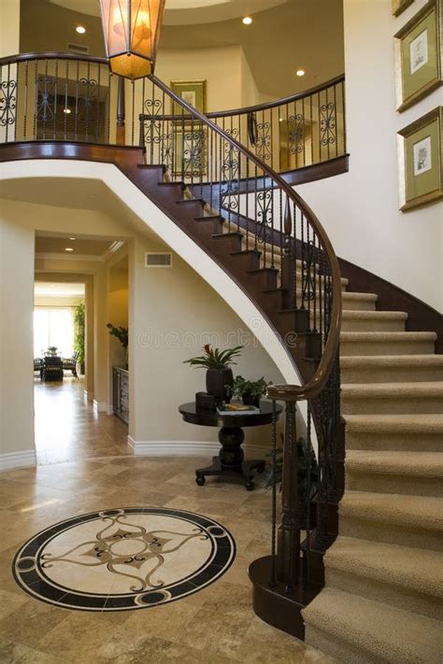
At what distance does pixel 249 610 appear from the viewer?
7.80 ft

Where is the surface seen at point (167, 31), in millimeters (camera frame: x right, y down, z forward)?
(-824, -4612, 6801)

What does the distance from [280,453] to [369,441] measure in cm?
137

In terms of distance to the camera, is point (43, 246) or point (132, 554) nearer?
point (132, 554)

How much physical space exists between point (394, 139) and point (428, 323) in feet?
5.97

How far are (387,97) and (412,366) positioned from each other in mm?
2780

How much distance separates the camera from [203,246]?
4.14m

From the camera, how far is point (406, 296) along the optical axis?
4.10 metres

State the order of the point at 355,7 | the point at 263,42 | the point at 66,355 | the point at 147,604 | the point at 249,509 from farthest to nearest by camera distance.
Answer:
the point at 66,355 → the point at 263,42 → the point at 355,7 → the point at 249,509 → the point at 147,604

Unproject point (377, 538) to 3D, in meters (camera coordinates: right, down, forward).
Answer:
(0.80, 1.06, 2.29)

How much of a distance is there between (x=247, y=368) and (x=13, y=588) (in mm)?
3507

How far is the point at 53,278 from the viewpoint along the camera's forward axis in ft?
33.2

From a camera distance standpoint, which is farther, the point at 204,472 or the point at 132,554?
the point at 204,472

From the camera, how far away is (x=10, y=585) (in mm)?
2625

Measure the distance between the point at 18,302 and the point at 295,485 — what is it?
13.6 ft

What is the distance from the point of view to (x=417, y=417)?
278 centimetres

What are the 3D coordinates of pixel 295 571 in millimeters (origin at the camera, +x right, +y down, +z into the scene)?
(371, 1193, 2213)

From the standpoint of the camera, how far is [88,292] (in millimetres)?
10289

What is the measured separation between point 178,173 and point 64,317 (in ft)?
44.8

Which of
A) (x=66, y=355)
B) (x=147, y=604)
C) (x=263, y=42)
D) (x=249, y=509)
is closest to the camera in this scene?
(x=147, y=604)

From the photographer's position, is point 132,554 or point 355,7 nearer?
point 132,554

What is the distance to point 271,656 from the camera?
6.62ft

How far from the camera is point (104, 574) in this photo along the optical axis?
2727 mm
